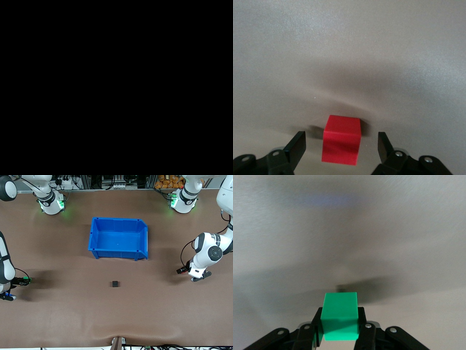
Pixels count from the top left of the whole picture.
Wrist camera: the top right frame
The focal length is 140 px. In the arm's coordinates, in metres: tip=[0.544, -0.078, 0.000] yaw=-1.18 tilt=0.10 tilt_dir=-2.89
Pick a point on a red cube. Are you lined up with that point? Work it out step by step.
Red cube: pixel (341, 144)
Going straight down, the gripper lands at: (341, 142)
Error right in the image ≈ 0.004 m
Error up in the image ≈ 0.020 m
Image right, in the arm's axes = (cos(yaw), sin(yaw)) = (cos(-1.18), sin(-1.18)) = (0.381, -0.925)
Image up, in the arm's axes = (-sin(yaw), cos(yaw)) = (0.925, 0.381)
Move = error right × image right + error up × image up = 0.004 × (0.381, -0.925) + 0.020 × (0.925, 0.381) = (0.020, 0.004) m
Target = tip + move = (0.544, -0.078) + (0.020, 0.004) = (0.564, -0.074) m
Distance to move = √(0.020² + 0.004²) = 0.02040 m
Lined up (within 0.02 m)? 0.02040 ≥ 0.02, so no
